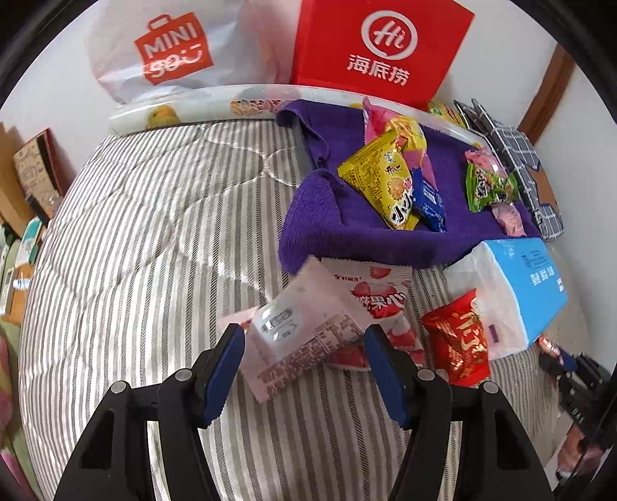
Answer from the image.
Question: Of the two, point <155, 393> and point <430, 178>, which is closest to the camera?
Answer: point <155, 393>

Question: Let me know the depth of point <341, 200>. (in cm) Digits only.
Answer: 19.5

Question: Give me the range from the camera to point <278, 76>. (in cm) Digits only.
Answer: 27.5

Question: How far is point <185, 339> from where the picture was taken, in cm? Digits only.
Answer: 12.6

Question: Point <279, 357> or point <351, 151>: which one is nearer the camera?
Answer: point <279, 357>

